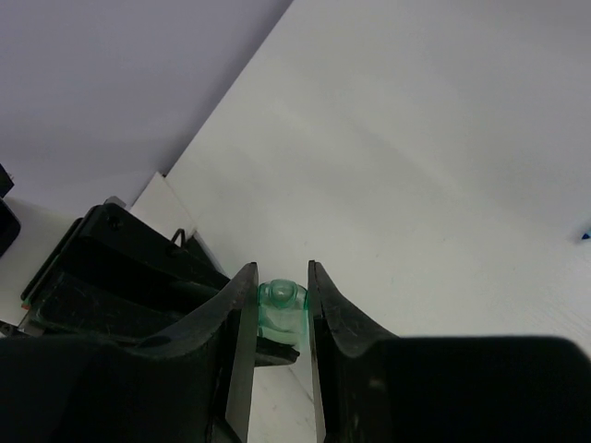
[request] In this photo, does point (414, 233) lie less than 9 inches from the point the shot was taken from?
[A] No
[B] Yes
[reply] [A] No
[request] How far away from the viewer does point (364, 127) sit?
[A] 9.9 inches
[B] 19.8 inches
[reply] [B] 19.8 inches
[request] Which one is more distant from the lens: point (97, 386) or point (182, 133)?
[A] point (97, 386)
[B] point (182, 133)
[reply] [B] point (182, 133)
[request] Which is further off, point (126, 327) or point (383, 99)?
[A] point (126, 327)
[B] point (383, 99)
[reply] [B] point (383, 99)
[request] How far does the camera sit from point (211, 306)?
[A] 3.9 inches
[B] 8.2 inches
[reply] [A] 3.9 inches
